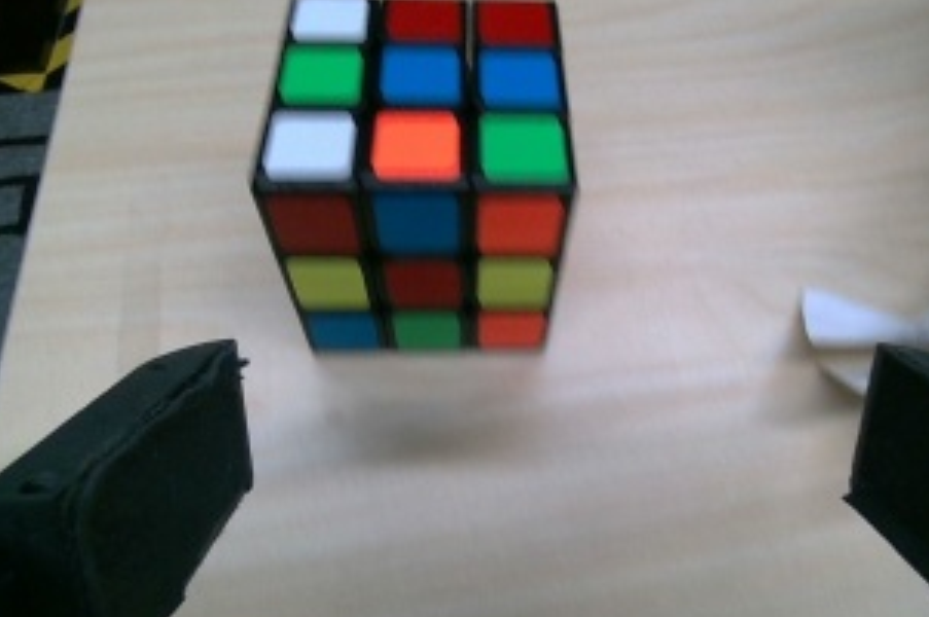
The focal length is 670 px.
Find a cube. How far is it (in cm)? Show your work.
Pixel: (415, 174)
Opposite edges: (251, 171), (575, 171)
Size in pixels = 575 − 251 = 324 px
Actual size ≈ 5.5 cm
Depth = focal length × actual size ÷ size in pixels = 670 × 5.5 ÷ 324 = 11.4 cm
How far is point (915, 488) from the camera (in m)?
0.083
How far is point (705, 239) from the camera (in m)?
0.183
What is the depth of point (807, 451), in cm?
15.1
